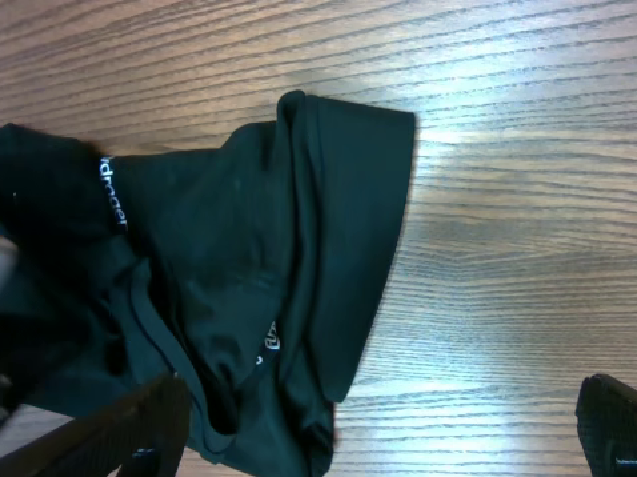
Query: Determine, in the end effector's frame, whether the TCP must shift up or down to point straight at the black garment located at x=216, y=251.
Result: down
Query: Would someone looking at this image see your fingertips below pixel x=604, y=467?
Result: no
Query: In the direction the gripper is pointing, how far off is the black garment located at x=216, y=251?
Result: around 0.184 m
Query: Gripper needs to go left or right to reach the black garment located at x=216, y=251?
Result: left
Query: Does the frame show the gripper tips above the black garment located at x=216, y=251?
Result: no
